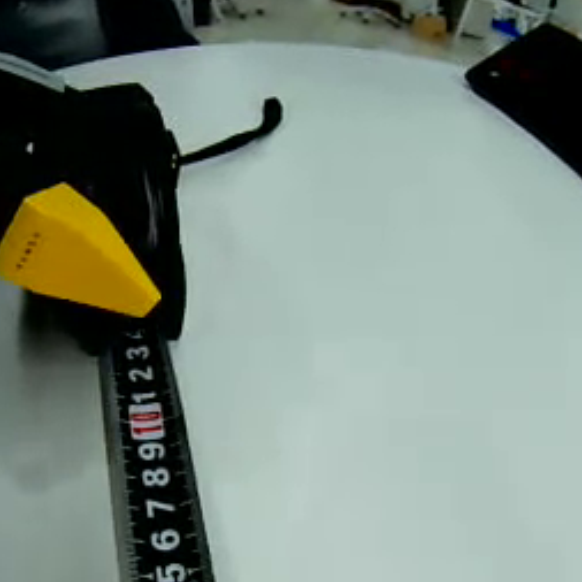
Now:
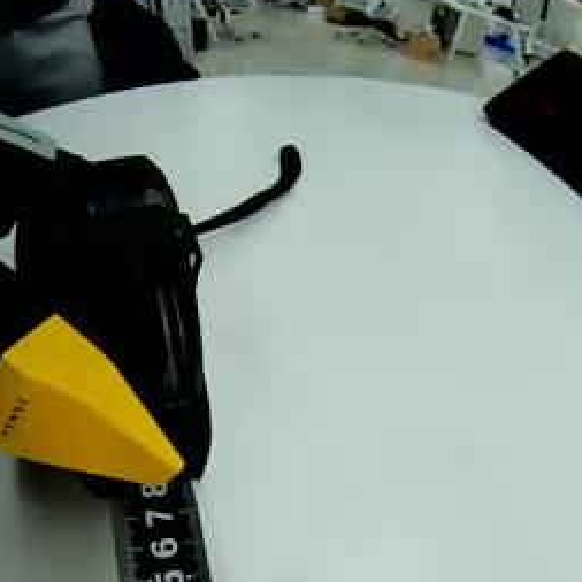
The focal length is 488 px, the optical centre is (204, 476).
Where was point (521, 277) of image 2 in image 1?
[483, 209]
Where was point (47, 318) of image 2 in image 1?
[57, 184]
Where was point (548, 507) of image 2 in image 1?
[501, 388]
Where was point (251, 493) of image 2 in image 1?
[224, 360]
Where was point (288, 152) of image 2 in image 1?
[271, 103]
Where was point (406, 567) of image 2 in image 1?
[363, 424]
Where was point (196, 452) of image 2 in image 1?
[174, 308]
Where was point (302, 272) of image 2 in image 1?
[278, 197]
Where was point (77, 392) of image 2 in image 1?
[76, 237]
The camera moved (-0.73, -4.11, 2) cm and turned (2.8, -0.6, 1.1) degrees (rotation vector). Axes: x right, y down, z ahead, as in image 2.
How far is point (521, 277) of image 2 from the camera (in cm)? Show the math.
In image 1: (483, 209)
Lens distortion: too large to triangulate
Estimated depth ≈ 20.1 cm
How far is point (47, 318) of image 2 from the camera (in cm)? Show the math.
In image 1: (57, 184)
Lens distortion: too large to triangulate
Estimated depth ≈ 10.5 cm
